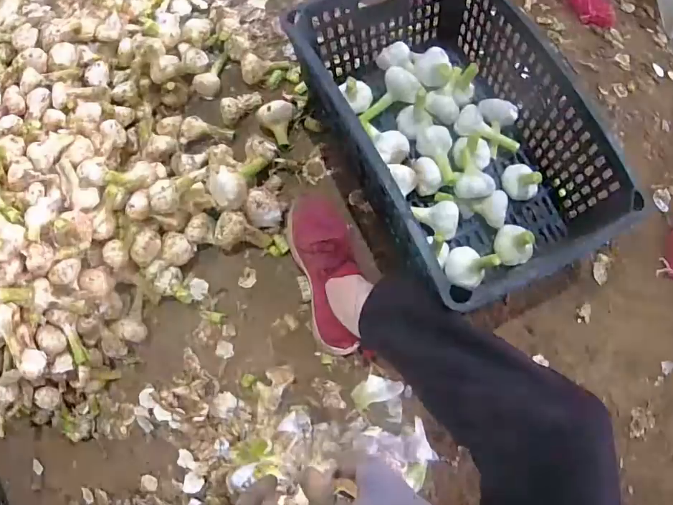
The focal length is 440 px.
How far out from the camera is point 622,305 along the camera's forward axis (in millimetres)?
657

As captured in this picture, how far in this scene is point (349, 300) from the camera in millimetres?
567

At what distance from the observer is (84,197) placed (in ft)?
1.887

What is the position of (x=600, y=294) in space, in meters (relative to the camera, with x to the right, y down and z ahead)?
(0.457, 0.050, 0.662)

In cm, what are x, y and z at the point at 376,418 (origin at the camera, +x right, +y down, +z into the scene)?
(6.4, 24.5, 62.7)

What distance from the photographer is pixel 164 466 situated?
642 mm

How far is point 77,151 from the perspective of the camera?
1.884 feet

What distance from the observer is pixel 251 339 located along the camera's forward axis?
2.193 feet

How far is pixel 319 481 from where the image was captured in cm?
29.6

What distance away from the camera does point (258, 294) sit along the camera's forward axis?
0.677m

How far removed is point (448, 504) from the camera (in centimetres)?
60.4

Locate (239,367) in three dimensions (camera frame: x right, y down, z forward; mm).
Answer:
(-152, 179, 663)

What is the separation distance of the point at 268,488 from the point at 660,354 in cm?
73.2
